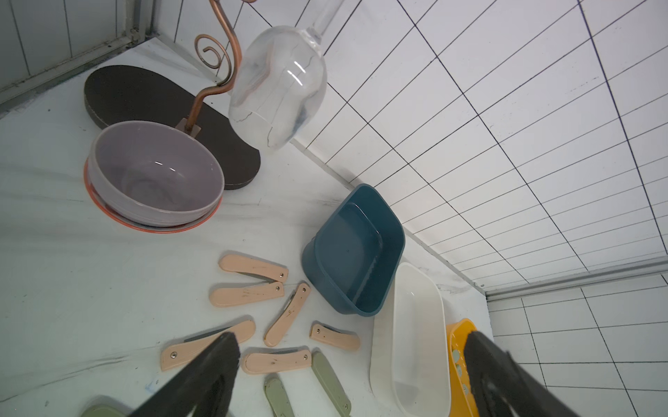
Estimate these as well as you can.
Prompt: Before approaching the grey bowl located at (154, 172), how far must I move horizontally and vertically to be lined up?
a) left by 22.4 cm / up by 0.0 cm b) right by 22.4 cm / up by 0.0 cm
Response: a)

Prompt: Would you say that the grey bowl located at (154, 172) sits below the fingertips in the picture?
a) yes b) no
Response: b)

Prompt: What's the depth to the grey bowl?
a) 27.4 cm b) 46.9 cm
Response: a)

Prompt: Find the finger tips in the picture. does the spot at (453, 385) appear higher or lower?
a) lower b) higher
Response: a)

